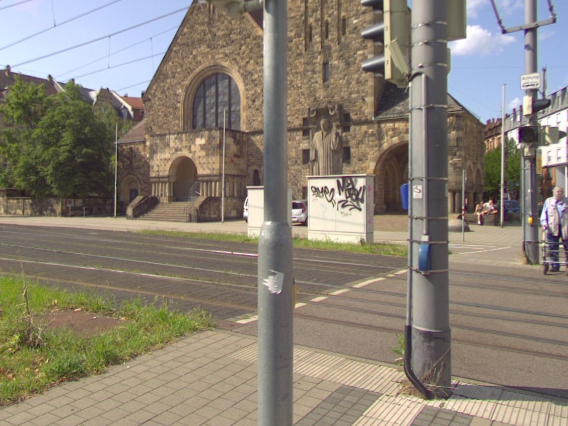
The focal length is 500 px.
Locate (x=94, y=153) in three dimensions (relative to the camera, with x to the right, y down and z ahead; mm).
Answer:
(-16773, -5050, 42557)

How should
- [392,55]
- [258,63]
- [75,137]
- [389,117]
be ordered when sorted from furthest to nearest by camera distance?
[75,137]
[389,117]
[392,55]
[258,63]

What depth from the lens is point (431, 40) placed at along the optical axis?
3.74 meters

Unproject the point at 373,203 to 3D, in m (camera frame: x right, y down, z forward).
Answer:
(2.63, -0.29, 15.62)

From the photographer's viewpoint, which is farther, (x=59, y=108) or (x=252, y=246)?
(x=59, y=108)

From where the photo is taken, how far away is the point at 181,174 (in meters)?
42.6

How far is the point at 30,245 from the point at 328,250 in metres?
8.84

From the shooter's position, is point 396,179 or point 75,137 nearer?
point 396,179

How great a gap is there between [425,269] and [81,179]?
3706 cm

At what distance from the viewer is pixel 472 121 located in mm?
34620

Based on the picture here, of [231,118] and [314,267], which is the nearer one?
[314,267]

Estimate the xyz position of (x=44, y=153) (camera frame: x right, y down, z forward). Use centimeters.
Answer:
(-2385, -567, 4698)

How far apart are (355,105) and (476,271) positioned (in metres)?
25.6

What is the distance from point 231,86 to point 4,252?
30.9 m

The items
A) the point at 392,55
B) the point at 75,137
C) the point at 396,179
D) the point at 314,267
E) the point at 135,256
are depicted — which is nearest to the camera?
the point at 392,55

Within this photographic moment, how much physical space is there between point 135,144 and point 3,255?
1394 inches

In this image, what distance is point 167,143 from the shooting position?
3949cm

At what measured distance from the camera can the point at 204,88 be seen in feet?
140

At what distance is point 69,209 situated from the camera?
1688 inches

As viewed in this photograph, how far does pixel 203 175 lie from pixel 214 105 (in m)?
7.72

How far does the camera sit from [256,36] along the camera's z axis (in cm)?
218

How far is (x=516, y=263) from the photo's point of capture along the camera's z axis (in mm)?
12182

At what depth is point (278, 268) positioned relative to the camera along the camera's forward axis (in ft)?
35.3
